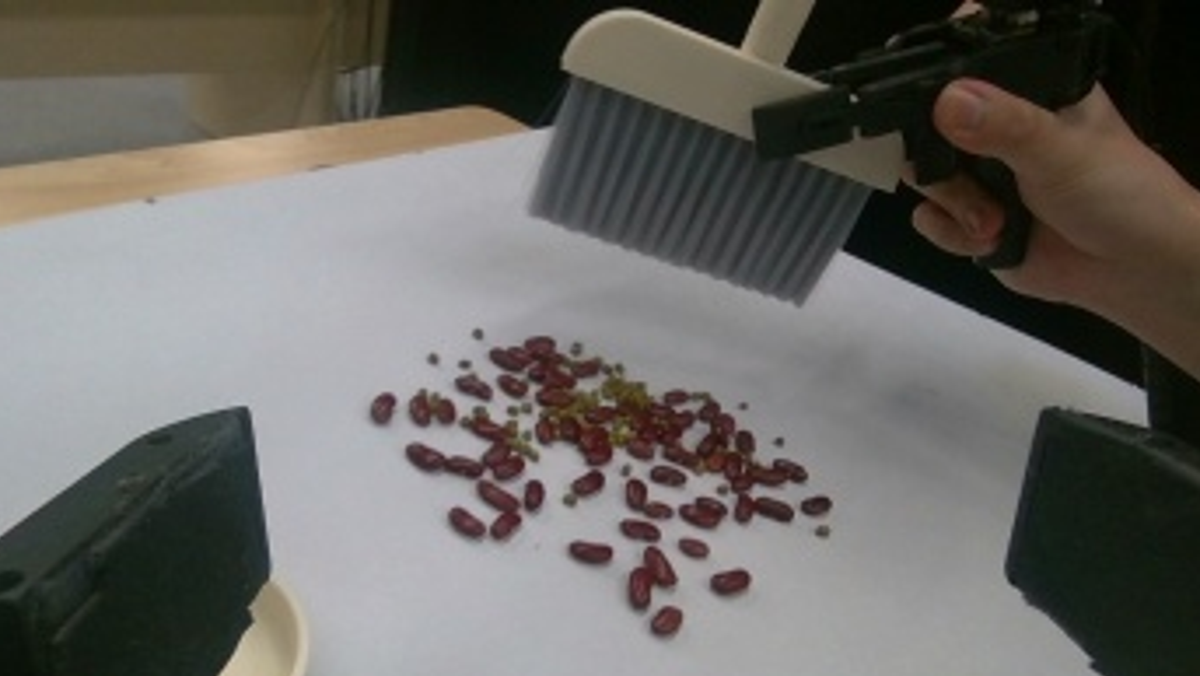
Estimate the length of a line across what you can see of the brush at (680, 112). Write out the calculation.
True size ≈ 15.5 cm
Edge pixels: (564, 73), (893, 183)
Size in the image = √((893 − 564)² + (183 − 73)²) = 347 px
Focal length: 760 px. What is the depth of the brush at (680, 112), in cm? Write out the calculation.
Depth = focal length × true size ÷ size in the image = 760 × 15.5 ÷ 347 = 33.9 cm
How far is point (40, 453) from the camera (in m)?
0.25
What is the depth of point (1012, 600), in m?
0.31
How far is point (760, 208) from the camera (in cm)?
35.5
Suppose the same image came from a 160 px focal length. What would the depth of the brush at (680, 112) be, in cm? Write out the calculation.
Depth = focal length × true size ÷ size in the image = 160 × 15.5 ÷ 347 = 7.1 cm
